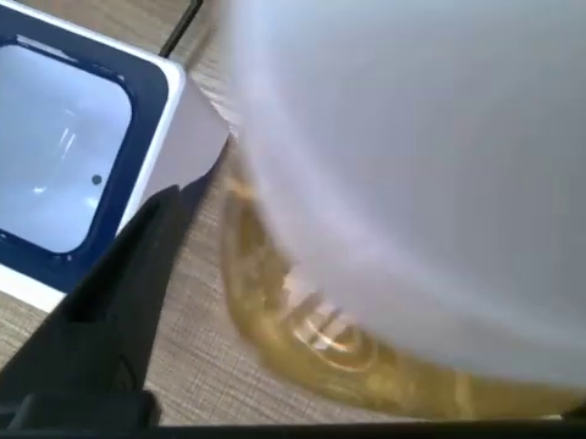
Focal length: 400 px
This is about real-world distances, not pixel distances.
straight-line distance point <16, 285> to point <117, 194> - 2.1 inches
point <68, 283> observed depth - 5.7 inches
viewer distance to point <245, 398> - 7.5 inches
